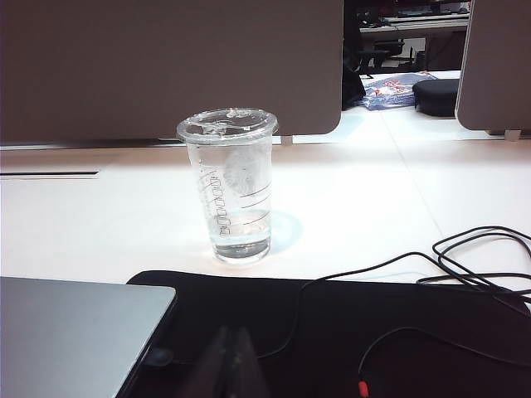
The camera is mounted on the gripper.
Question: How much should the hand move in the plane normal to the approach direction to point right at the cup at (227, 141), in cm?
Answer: It's 3.3 cm left and 4.7 cm down.

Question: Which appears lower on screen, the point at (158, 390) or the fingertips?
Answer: In the picture, the point at (158, 390) appears lower than the fingertips.

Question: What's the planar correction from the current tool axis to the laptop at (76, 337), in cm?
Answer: Go 14.2 cm left and 16.1 cm down.

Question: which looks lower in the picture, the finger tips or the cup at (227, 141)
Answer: The finger tips are lower in the picture.

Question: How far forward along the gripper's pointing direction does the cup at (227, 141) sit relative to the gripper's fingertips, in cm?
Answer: 24.2 cm or so.

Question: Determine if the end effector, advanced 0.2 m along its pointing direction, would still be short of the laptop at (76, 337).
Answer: no

